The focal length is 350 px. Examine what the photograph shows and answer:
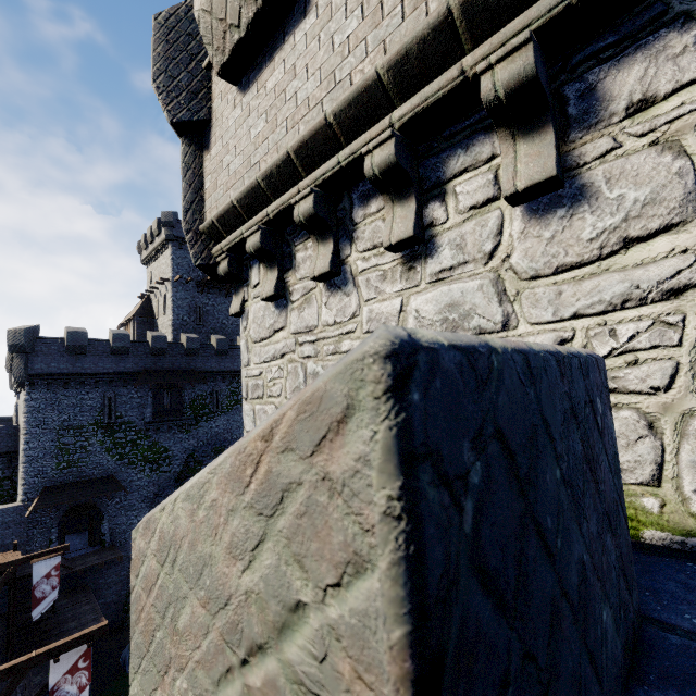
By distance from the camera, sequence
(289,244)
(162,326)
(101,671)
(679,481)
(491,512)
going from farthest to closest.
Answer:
(162,326) → (101,671) → (289,244) → (679,481) → (491,512)

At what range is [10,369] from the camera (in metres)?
37.3

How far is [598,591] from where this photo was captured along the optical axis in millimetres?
918

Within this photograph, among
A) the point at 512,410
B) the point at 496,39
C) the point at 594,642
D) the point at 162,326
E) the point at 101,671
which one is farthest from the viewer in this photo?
the point at 162,326

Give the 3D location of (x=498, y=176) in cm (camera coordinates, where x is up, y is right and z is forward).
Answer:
(119, 105, 242)

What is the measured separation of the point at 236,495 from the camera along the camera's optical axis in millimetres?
687

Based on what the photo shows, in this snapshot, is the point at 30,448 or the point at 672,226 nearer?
the point at 672,226

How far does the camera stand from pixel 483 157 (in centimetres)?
251

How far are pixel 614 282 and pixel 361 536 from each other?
7.17 ft

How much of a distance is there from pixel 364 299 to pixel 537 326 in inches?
60.6

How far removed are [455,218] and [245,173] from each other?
113 inches

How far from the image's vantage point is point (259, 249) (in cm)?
416

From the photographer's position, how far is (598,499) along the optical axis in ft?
3.38

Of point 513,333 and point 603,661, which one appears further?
point 513,333

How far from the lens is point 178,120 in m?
5.04

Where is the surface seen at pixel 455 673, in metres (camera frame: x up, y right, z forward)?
(-0.41, 0.13, 0.44)

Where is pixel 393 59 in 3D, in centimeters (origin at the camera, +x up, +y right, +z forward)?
(214, 34, 258)

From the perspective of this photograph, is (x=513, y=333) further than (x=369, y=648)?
Yes

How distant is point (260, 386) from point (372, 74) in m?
3.51

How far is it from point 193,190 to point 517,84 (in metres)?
4.61

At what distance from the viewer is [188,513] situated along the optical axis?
86cm

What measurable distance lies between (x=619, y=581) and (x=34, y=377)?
35058mm

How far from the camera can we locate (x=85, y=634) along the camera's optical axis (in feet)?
37.8
